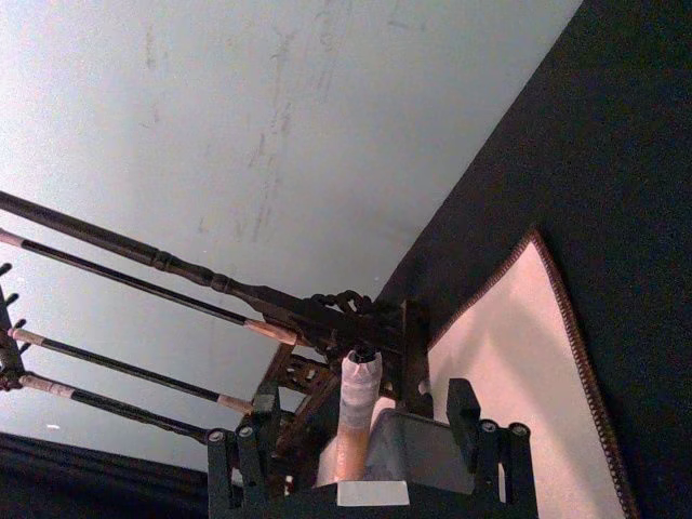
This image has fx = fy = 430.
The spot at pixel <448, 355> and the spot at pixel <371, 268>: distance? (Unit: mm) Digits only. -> 214
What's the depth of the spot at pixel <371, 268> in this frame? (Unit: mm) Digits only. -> 493
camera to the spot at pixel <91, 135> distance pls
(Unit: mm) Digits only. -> 409
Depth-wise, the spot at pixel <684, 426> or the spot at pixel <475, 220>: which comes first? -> spot at pixel <684, 426>
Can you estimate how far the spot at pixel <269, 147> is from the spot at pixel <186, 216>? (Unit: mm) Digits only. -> 139
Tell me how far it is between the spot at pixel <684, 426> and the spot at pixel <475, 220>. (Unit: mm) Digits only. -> 213
